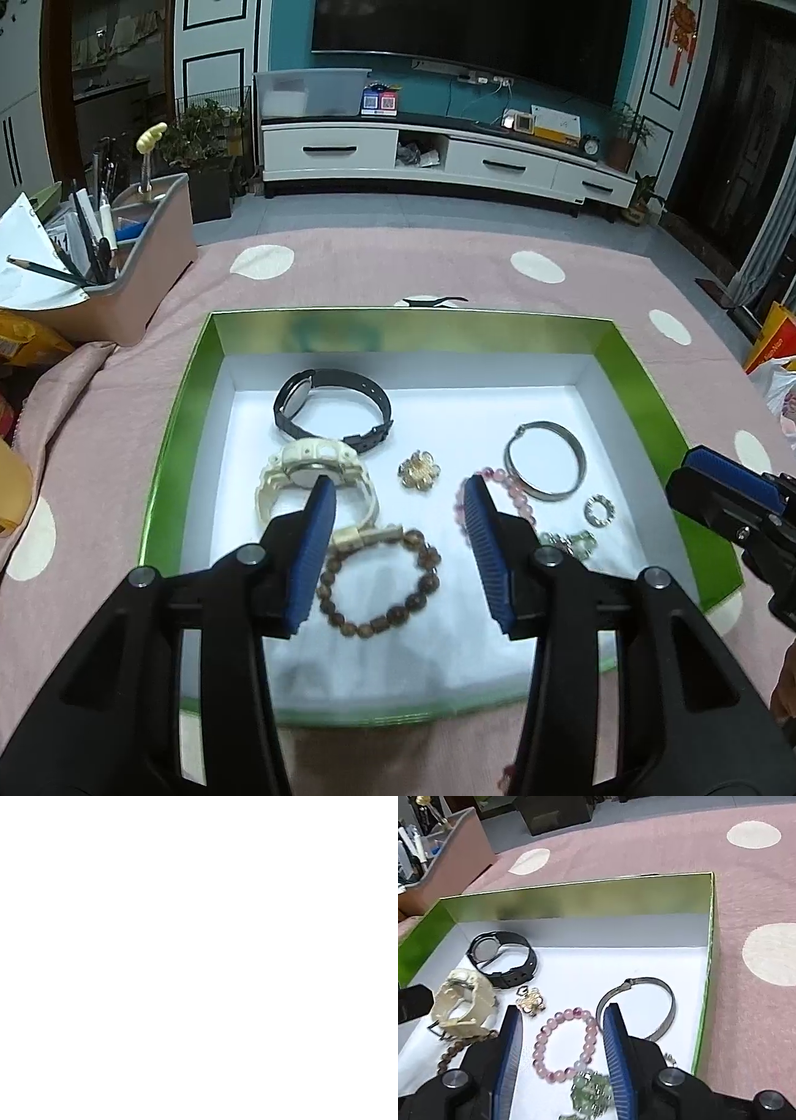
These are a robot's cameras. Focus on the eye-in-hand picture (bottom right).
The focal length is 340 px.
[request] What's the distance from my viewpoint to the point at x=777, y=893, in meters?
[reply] 0.289
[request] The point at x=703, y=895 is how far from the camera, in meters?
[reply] 0.234
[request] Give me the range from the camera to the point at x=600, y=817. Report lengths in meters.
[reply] 1.686
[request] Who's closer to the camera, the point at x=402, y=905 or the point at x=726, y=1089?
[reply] point at x=726, y=1089
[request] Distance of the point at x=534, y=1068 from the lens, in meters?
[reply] 0.236
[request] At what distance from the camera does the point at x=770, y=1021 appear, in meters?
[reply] 0.208
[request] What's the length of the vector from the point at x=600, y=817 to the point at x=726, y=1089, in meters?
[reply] 1.713
